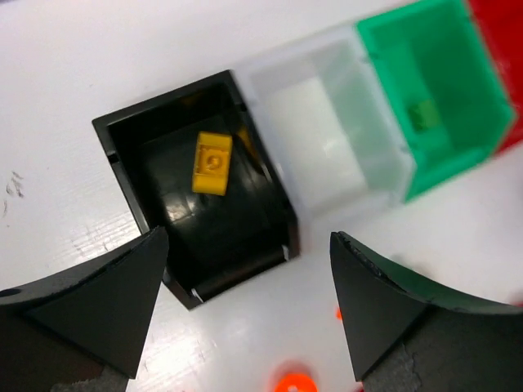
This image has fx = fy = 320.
Turning the photo upside down by spinning it 180 degrees, on which side would the black bin seen at (140, 197) appear, right or left?
1) right
2) left
-> 1
If you covered the half of the photo that doesn't show the part of the black bin seen at (140, 197), which half would stay visible, right or left?
1) right
2) left
-> 2
